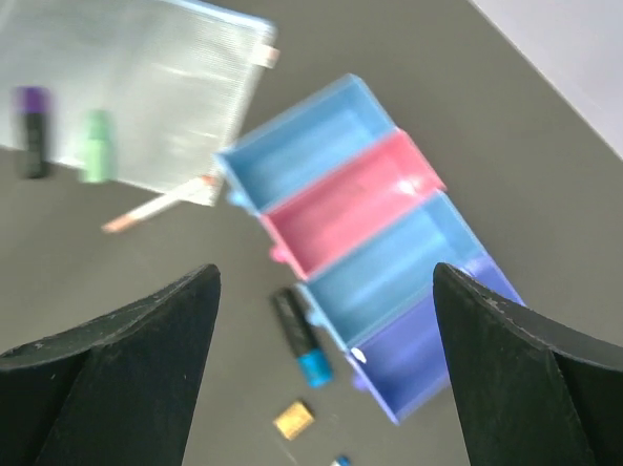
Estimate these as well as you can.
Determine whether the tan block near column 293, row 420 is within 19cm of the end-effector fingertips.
no
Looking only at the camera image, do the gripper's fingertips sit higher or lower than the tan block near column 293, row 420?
The gripper's fingertips are higher in the camera image.
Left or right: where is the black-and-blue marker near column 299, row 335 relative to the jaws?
In this image, the black-and-blue marker near column 299, row 335 sits on the gripper's left.
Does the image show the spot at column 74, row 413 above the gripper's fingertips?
No.
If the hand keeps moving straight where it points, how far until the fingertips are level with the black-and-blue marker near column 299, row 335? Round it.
The approach-axis offset between the TCP and the black-and-blue marker near column 299, row 335 is 10cm.
